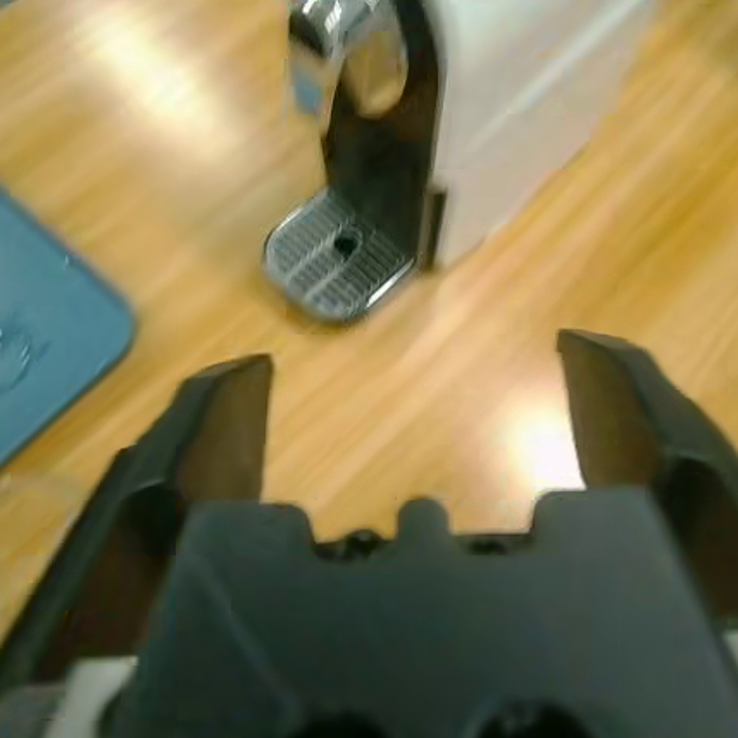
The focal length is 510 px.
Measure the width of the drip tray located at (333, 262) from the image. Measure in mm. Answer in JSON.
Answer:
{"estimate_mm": 83}
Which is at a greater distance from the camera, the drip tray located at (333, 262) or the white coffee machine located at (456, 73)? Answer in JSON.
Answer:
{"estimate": "drip tray"}
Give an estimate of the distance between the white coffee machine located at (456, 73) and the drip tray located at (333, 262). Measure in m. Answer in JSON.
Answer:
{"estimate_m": 0.159}
